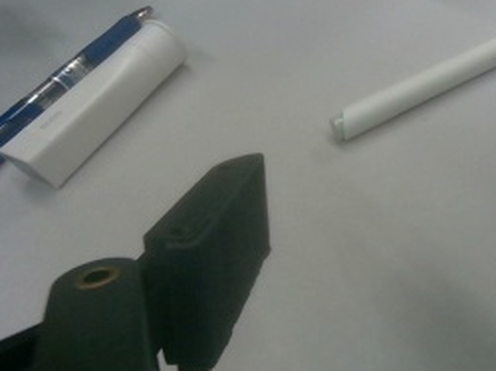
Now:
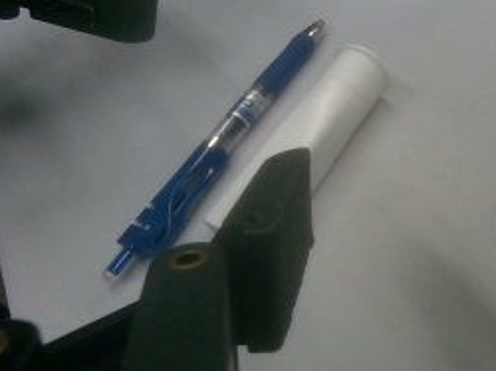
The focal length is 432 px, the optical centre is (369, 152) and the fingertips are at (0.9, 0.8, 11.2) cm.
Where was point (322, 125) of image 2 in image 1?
[114, 81]
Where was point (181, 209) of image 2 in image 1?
out of view
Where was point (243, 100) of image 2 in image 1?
[64, 68]
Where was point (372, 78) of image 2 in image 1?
[166, 46]
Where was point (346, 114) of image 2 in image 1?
[140, 74]
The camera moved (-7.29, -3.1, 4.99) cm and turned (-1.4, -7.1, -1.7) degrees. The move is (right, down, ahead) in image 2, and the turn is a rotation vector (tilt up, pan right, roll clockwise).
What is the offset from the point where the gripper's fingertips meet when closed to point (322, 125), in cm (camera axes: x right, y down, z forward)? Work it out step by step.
Match in image 1: (114, 81)
Lens distortion: small
With the camera's turn undone = (114, 81) rotated by (1.4, 7.1, 1.7) degrees = (183, 68)
Disparity in x = 183 - 322 = -139 px
Pixels from centre = 183 - 369 = -186 px
Depth = (focal length * move right - pixels from centre * move ahead) / disparity = (432 * (-7.29) - (-186) * 4.99) / (-139) = (-3149.28 - (-928.14)) / (-139) = -2221.14 / (-139) = 16.0 cm
Right of the camera = (x - centre x) * depth / focal length = (322 - 369) * 16.0 / 432 = -1.7 cm
Down from the camera = (y - centre y) * depth / focal length = (125 - 152) * 16.0 / 432 = -1.0 cm
From the fingertips = (right, down, depth) - fingertips = (-1.7, -1.0, 16.0) - (0.9, 0.8, 11.2) = (-2.6, -1.8, 4.8) cm
Would the fingertips close on that exact spot? no
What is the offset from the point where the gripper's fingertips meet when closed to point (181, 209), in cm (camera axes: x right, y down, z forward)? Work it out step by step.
Match in image 1: out of view, so can't triangulate
Depth by eye: about 16.2 cm
Right of the camera = (x - centre x) * depth / focal length = (181 - 369) * 16.2 / 432 = -7.0 cm
Down from the camera = (y - centre y) * depth / focal length = (209 - 152) * 16.2 / 432 = 2.1 cm
From the fingertips = (right, down, depth) - fingertips = (-7.0, 2.1, 16.2) - (0.9, 0.8, 11.2) = (-7.9, 1.3, 5.0) cm
Would the fingertips close on that exact spot? no
